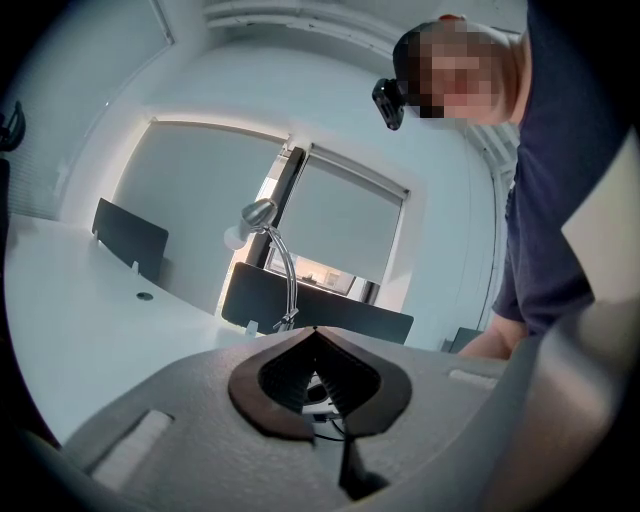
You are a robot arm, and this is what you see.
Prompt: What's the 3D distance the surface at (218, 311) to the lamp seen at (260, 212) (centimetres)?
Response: I get 71cm.

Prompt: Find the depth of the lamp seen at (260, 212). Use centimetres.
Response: 26cm, roughly.

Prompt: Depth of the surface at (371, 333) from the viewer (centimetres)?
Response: About 57cm from the camera.

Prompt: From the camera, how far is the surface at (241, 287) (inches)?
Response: I'd estimate 21in.

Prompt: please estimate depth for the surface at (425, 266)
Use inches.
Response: That's 28in.

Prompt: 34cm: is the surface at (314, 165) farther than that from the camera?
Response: yes

